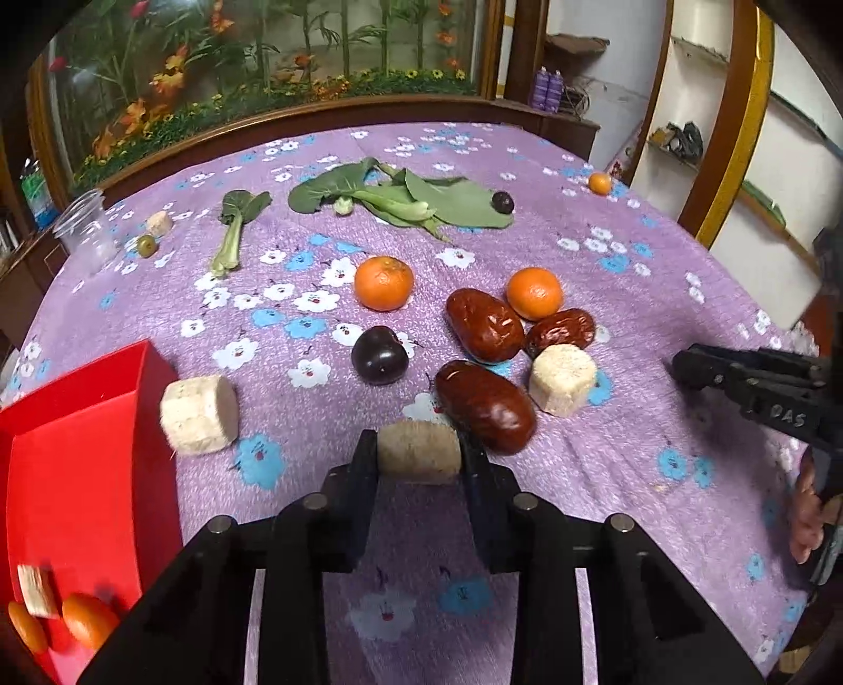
Q: When pixel columns are numbered from the left, which object has the smaller column index, the white chunk at x=563, y=374 or the orange at x=382, y=279?
A: The orange
Q: If this photo were printed on thin paper and viewed from the front, which side would the white chunk at x=563, y=374 be on, left or right?
A: Right
Q: Towing the beige cut chunk at x=414, y=450 and the orange at x=382, y=279 away from the lens together, is the beige cut chunk at x=414, y=450 the trailing one?
A: Yes
Q: If this photo were converted to a disparity image with closer points shown lighter, which would be lighter, the beige cut chunk at x=414, y=450 or the orange at x=382, y=279?
A: The beige cut chunk
